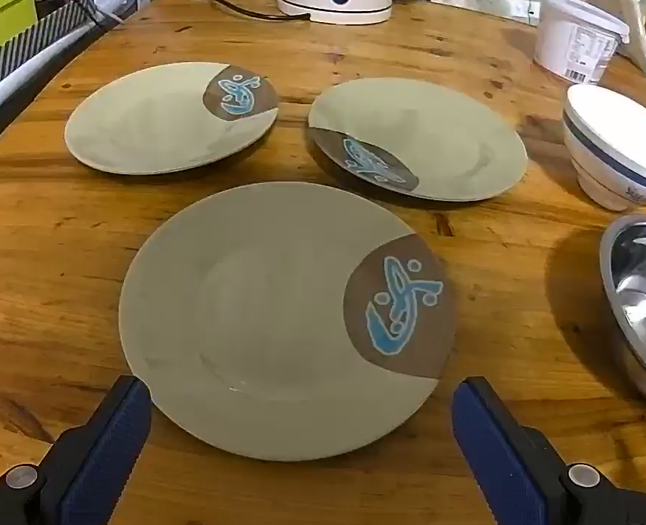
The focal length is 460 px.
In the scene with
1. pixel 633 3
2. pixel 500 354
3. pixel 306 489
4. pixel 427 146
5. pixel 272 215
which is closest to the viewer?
pixel 306 489

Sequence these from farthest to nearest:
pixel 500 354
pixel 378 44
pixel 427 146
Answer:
pixel 378 44 > pixel 427 146 > pixel 500 354

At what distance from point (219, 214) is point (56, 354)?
10.9 cm

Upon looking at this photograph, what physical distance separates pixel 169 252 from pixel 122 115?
5.85 inches

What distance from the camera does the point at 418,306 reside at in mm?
204

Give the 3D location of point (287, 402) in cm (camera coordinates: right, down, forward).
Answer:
(-1.4, 5.5, 17.4)

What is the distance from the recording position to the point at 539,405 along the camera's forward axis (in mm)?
185

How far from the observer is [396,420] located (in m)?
0.164

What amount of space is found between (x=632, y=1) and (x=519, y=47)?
0.249 m

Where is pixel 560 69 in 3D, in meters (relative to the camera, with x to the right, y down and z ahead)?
(0.276, -0.220, 0.437)

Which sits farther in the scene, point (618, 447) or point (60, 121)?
point (60, 121)

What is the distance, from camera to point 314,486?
6.18 inches

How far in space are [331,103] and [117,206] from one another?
6.35 inches

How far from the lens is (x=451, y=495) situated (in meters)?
0.157

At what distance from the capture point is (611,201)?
270mm

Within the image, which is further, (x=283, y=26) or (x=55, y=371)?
(x=283, y=26)

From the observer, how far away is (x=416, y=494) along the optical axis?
0.515 ft

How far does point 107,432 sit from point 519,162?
0.280 metres

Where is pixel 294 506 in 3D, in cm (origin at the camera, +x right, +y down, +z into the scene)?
(-0.9, 9.0, 15.1)

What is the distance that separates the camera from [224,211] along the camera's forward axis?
9.15 inches

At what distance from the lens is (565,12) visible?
386mm

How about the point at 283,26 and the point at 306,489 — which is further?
the point at 283,26

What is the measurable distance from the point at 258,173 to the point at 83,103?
152 millimetres
